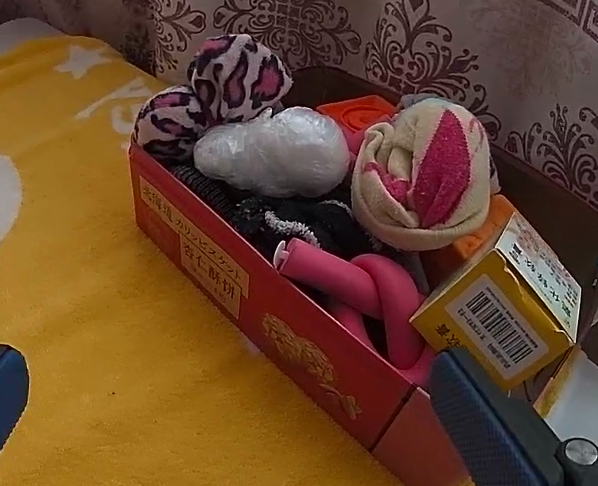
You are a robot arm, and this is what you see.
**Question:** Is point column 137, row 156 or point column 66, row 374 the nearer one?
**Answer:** For point column 137, row 156 versus point column 66, row 374, closer to the camera is point column 66, row 374.

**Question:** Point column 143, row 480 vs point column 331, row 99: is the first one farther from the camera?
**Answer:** no

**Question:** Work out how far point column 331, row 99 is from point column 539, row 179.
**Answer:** The distance from point column 331, row 99 to point column 539, row 179 is 16.3 cm.

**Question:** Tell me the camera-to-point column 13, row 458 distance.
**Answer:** Point column 13, row 458 lies at roughly 17.3 cm from the camera.

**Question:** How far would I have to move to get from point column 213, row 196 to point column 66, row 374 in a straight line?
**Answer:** Point column 213, row 196 and point column 66, row 374 sit about 11.2 cm from each other.

